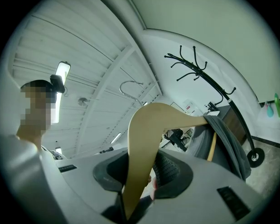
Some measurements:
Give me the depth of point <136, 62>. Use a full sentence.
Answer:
Point <136, 62> sits 5 ft from the camera.
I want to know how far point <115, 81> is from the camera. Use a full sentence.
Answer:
Looking through the camera, point <115, 81> is about 6 ft away.
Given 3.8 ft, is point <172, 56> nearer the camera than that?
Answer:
Yes
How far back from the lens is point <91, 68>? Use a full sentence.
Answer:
The camera is separated from point <91, 68> by 4 ft.
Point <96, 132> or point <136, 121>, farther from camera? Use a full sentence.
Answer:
Between point <96, 132> and point <136, 121>, the one lying at greater depth is point <96, 132>.
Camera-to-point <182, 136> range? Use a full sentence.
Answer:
Relative to the camera, point <182, 136> sits at a depth of 10 ft.
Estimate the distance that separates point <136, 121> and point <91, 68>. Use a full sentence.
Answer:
The distance from point <136, 121> to point <91, 68> is 5 ft.
